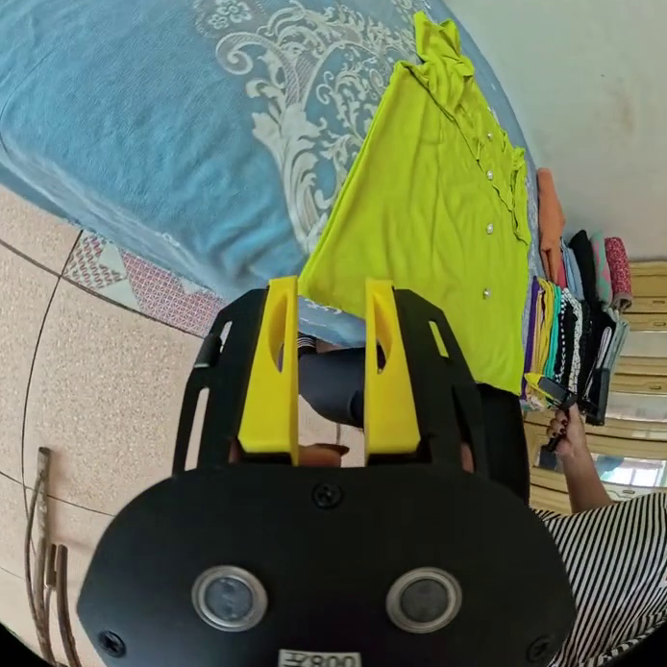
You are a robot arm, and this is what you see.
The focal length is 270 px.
how far is it the point at (x=193, y=110) to the point at (x=118, y=444)
(Unit: cm) -> 89.7 centimetres
Need depth of the point at (x=349, y=202) from the camera. (Unit: cm) -> 24.3 centimetres
nearer the camera? the point at (x=193, y=110) or the point at (x=403, y=118) -> The point at (x=193, y=110)
what is the distance from camera to the point at (x=118, y=444) minus the distance to the point at (x=177, y=211)
(Unit: cm) -> 46.2 centimetres
